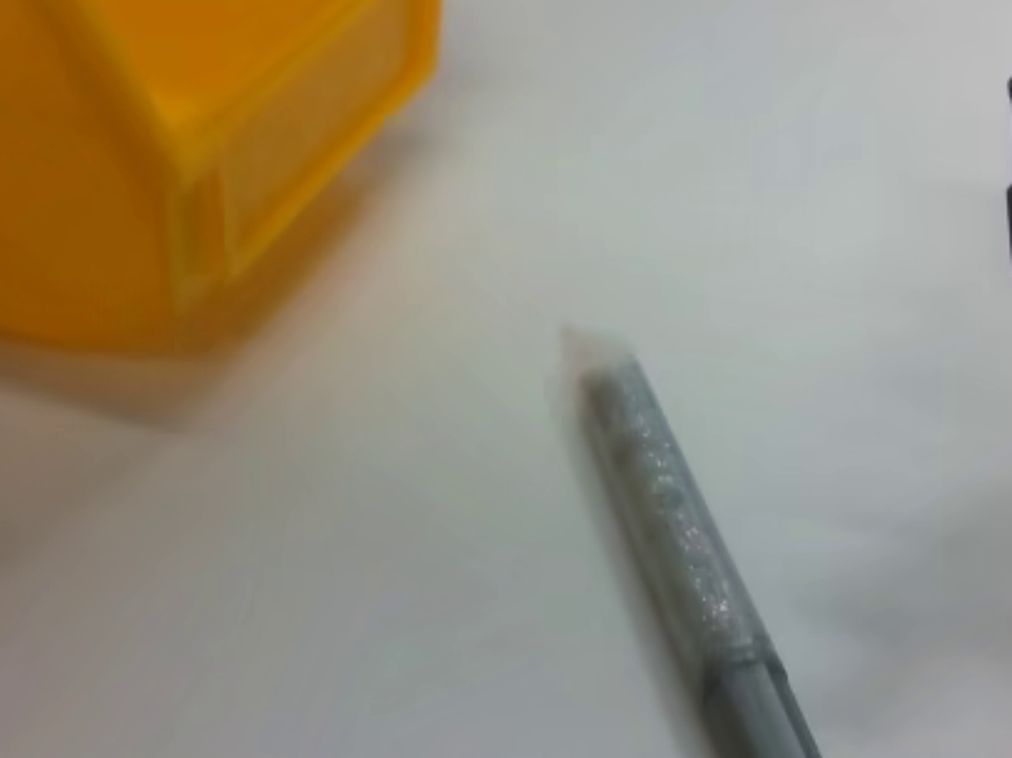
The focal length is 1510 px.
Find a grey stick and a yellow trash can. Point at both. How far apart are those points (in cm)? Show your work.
Grey stick: pixel (709, 612), depth ≈ 25.0 cm
Yellow trash can: pixel (61, 46), depth ≈ 26.6 cm
Offset across the image ≈ 14.6 cm
Depth offset = 26.6 - 25.0 = 1.6 cm
Total distance = sqrt(offset across the image^2 + depth offset^2) = sqrt(14.6^2 + 1.6^2) = 14.7 cm
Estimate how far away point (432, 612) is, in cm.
26.7
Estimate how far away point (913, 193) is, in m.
0.391
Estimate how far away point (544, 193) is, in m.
0.388
